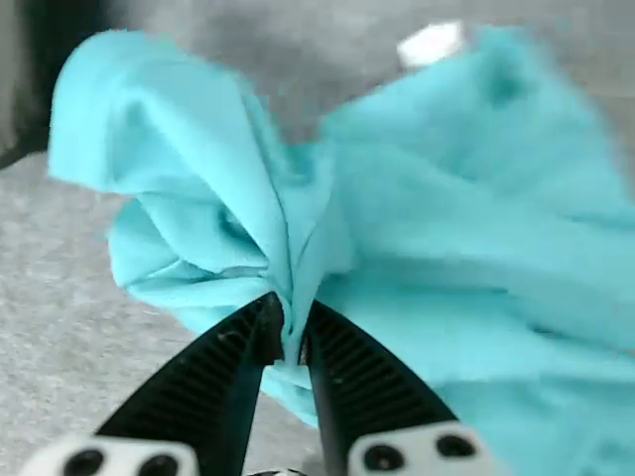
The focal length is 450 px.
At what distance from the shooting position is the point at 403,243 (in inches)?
6.92

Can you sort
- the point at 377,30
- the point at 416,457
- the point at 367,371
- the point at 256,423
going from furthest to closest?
1. the point at 256,423
2. the point at 377,30
3. the point at 367,371
4. the point at 416,457

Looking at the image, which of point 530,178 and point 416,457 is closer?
point 416,457

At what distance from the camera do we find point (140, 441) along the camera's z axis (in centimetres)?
7.7

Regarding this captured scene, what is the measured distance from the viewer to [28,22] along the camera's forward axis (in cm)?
15.8

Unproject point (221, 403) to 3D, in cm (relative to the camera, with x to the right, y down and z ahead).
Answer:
(-1.6, 3.4, 8.9)

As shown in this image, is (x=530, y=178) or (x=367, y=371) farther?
(x=530, y=178)

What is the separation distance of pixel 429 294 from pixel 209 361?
0.11 meters

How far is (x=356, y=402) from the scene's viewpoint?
88mm

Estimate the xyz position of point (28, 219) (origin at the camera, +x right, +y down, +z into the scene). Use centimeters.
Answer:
(-11.6, -0.6, 19.0)

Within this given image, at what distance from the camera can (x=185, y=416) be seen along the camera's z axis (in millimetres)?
85

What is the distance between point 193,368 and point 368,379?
1.47 inches

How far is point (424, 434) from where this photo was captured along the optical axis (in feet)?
0.25

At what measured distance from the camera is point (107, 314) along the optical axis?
0.21m

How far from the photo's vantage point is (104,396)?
0.784 ft

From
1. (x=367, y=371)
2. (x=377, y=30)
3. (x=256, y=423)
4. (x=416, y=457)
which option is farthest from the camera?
(x=256, y=423)

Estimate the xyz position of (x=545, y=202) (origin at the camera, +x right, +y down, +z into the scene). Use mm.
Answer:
(92, -12, 174)

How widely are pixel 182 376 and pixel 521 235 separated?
5.42 inches

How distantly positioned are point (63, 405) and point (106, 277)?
3.61 inches

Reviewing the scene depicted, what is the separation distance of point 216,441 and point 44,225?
151 millimetres

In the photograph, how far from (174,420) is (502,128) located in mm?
147

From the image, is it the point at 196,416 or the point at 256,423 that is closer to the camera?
the point at 196,416

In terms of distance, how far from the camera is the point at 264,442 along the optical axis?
0.827 feet
